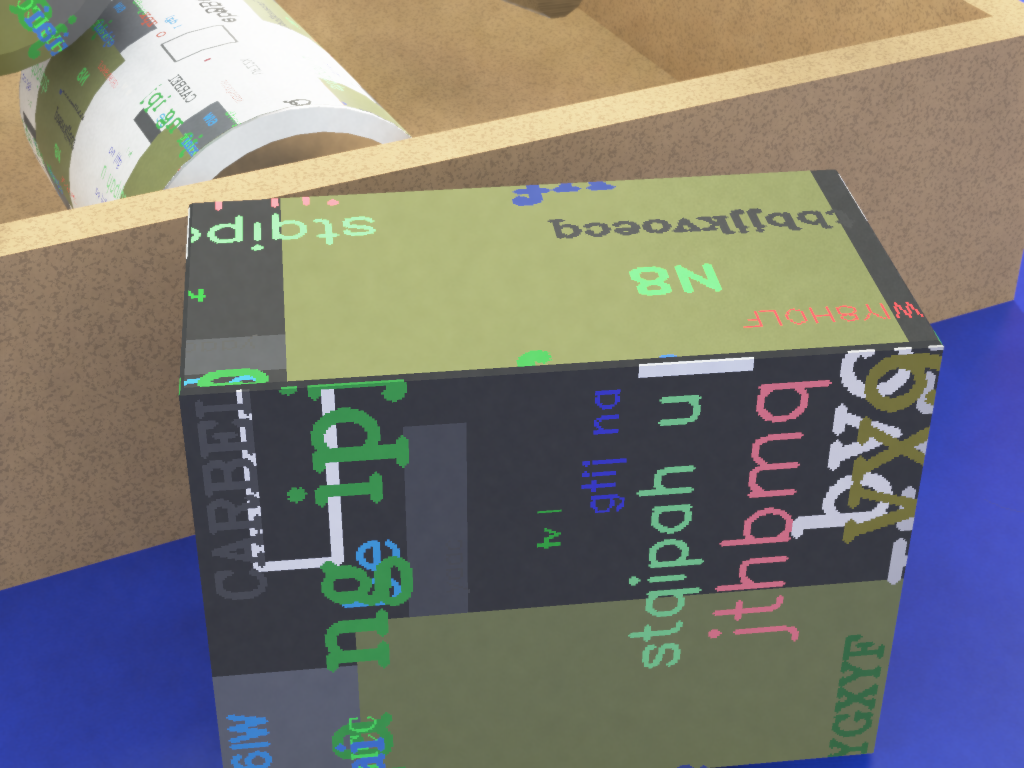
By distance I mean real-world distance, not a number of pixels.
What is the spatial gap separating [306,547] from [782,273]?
0.089 meters

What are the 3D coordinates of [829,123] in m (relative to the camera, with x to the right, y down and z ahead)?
(0.071, -0.058, 0.394)

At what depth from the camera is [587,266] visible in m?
0.289

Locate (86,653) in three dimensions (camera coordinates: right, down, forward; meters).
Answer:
(-0.083, 0.052, 0.341)

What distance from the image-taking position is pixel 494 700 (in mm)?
301

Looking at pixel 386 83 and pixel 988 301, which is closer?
pixel 988 301

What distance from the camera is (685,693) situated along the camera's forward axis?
30.5cm

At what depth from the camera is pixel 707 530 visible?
0.285 m

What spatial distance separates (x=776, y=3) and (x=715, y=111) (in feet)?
0.436

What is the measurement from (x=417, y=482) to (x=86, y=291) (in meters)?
0.093

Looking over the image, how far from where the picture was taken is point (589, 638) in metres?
0.295

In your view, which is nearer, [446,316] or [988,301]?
[446,316]

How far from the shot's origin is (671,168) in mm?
379

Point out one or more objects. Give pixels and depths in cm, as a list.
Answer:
- box (551, 472): 27.5 cm

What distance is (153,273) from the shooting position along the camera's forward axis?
33.5 cm

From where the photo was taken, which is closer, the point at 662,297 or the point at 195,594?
the point at 662,297

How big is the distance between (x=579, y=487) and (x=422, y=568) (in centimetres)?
2.9

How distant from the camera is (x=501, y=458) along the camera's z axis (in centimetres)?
27.2
